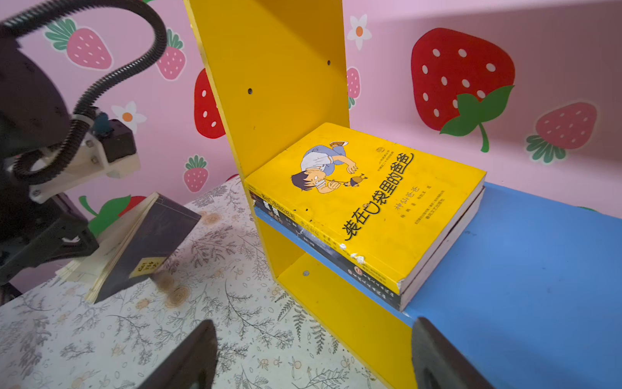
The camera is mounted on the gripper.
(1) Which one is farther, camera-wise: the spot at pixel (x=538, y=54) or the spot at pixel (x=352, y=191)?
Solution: spot at pixel (x=538, y=54)
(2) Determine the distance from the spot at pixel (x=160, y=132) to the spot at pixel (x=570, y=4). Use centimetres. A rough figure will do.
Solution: 75
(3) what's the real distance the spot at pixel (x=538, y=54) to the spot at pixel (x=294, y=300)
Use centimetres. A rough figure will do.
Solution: 48
